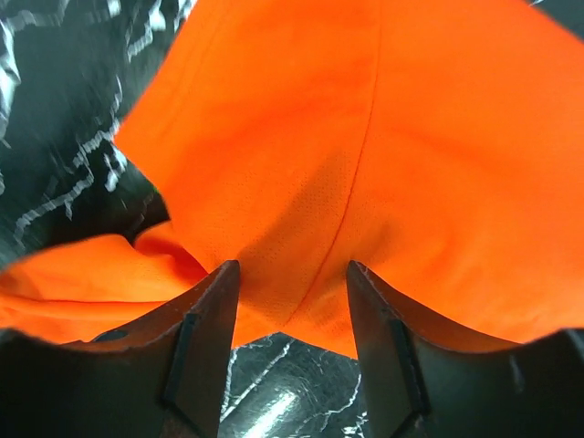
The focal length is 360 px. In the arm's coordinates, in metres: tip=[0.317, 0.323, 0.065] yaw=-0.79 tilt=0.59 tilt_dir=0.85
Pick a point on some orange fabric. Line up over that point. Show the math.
Orange fabric: at (398, 136)
Spot straight below the gripper: (293, 255)
Offset right in the picture ≈ 0.049 m
Offset up in the picture ≈ 0.053 m
Picture right, in the arm's axes = (cos(yaw), sin(yaw)) = (cos(-0.79), sin(-0.79)) = (0.704, -0.710)
Picture up, in the arm's axes = (-sin(yaw), cos(yaw)) = (0.710, 0.704)
Move = offset right × picture right + offset up × picture up = 0.049 × (0.704, -0.710) + 0.053 × (0.710, 0.704) = (0.072, 0.003) m
New position = tip + move = (0.317, 0.323) + (0.072, 0.003) = (0.389, 0.326) m
Length of the move = √(0.072² + 0.003²) = 0.072 m
Lined up before moving (within 0.02 m)? 0.072 ≥ 0.02, so no
